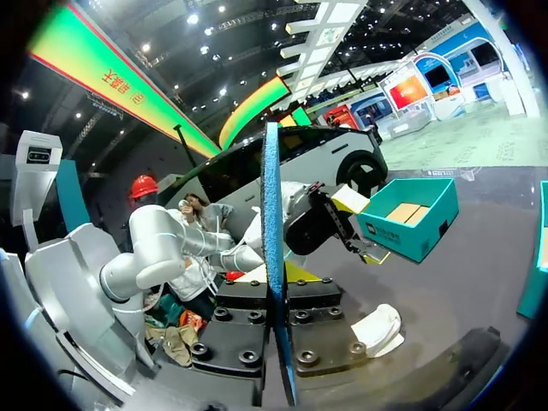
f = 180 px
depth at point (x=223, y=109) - 22 feet
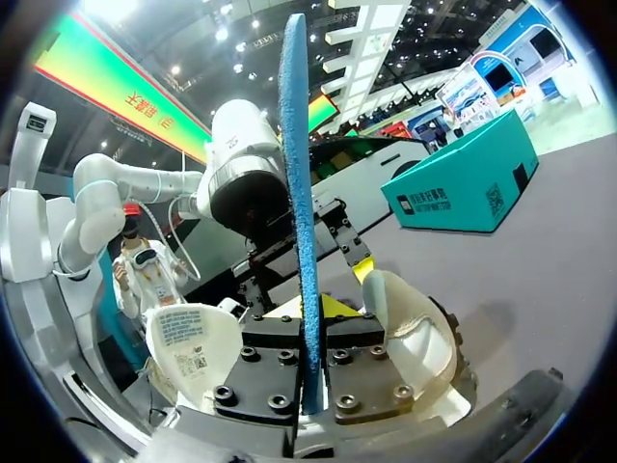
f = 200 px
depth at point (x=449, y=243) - 1 foot
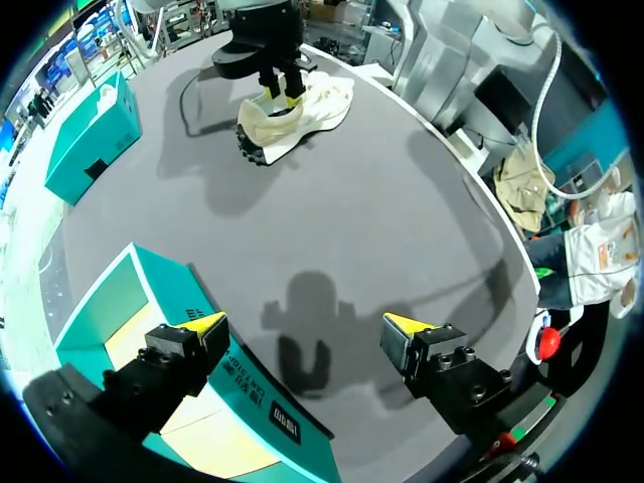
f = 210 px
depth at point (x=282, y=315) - 1 foot
